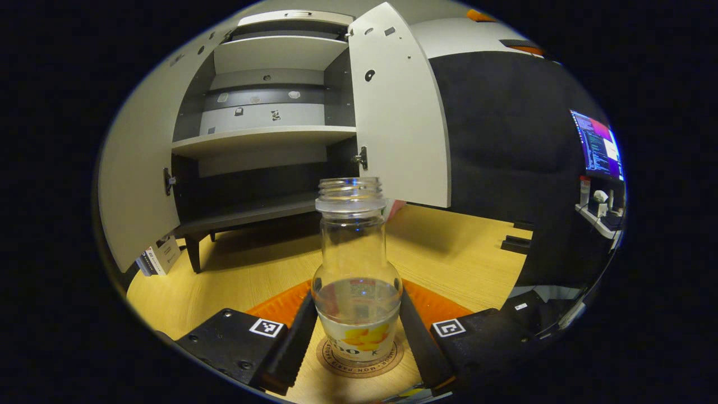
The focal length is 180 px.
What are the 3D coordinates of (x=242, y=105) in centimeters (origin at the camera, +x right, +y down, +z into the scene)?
(-42.3, -41.3, 46.3)

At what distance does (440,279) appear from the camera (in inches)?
10.57

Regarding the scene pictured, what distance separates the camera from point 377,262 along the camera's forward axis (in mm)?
102

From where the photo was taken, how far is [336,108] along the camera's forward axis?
53.3cm

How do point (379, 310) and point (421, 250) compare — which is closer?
point (379, 310)

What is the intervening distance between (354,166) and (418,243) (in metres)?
0.285

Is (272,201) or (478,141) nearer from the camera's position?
(272,201)

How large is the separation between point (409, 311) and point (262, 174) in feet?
2.045

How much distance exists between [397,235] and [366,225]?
1.334 ft

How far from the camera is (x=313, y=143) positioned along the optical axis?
568mm

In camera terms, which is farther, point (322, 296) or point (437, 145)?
point (437, 145)

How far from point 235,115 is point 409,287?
0.733 metres

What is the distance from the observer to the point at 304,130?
1.166 feet

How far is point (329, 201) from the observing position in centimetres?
9.6

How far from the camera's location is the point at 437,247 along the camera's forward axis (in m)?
0.382

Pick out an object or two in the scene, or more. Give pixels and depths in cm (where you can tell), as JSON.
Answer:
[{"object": "lit monitor", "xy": [603, 146]}, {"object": "round coaster", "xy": [335, 363]}, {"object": "grey cabinet", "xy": [264, 135], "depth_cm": 33.4}, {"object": "wooden table", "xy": [460, 258], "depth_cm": 31.8}, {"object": "clear glass bottle", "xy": [357, 246]}]

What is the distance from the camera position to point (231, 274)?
314 mm

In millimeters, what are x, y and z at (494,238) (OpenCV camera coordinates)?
(368, 103, 372)
